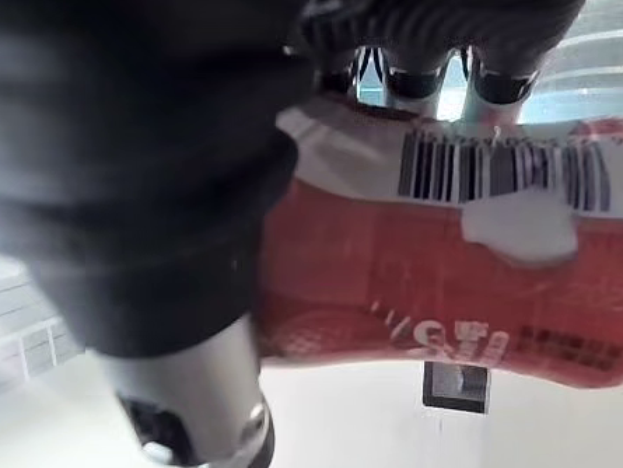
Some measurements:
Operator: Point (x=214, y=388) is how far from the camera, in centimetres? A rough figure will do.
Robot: approximately 7 cm
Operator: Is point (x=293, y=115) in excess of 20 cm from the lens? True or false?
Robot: false
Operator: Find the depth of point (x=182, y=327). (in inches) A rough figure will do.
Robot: approximately 3 in
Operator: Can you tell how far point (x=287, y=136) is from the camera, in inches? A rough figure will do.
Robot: approximately 3 in
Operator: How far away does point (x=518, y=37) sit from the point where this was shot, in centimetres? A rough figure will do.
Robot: approximately 8 cm
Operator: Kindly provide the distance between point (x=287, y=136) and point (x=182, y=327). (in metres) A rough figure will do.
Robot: approximately 0.03 m
